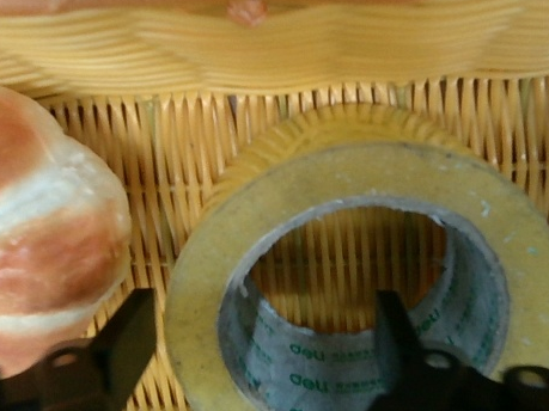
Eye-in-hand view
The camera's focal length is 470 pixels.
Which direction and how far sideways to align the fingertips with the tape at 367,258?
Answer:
right: 4 cm
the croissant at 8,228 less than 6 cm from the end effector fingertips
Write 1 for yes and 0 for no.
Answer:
0
